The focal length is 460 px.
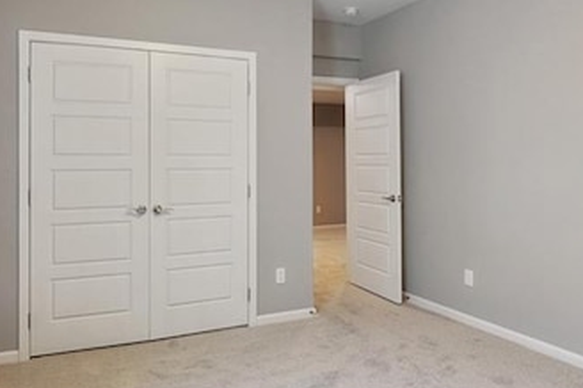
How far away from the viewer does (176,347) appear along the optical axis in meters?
3.08

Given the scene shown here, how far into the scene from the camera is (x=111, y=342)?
3.07m

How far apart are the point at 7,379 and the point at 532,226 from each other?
3.38 metres

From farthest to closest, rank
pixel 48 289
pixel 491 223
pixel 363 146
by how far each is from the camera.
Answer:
pixel 363 146 > pixel 491 223 > pixel 48 289

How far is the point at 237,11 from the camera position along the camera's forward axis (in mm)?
3364

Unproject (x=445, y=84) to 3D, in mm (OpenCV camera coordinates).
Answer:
(1235, -906, 3780)

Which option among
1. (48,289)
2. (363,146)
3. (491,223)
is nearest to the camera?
(48,289)

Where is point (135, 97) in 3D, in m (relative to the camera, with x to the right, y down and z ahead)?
(-1.08, -0.67, 3.03)

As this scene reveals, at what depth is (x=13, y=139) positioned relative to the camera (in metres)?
2.72

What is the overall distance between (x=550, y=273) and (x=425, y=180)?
47.9 inches

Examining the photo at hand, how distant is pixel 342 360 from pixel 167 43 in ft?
7.90

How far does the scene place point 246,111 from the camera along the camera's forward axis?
3429 millimetres

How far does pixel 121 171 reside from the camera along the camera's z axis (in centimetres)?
302

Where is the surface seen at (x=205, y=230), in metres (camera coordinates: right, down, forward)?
(-0.65, 0.26, 3.35)

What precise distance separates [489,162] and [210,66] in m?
2.17

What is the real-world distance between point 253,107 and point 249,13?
2.39 feet

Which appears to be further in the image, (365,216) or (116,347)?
(365,216)

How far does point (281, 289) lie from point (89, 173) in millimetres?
1688

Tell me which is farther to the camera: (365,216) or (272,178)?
(365,216)

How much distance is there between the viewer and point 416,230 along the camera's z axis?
4131 mm

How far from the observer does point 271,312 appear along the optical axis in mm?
3613

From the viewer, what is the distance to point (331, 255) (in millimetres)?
6206

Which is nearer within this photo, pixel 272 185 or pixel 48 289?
pixel 48 289
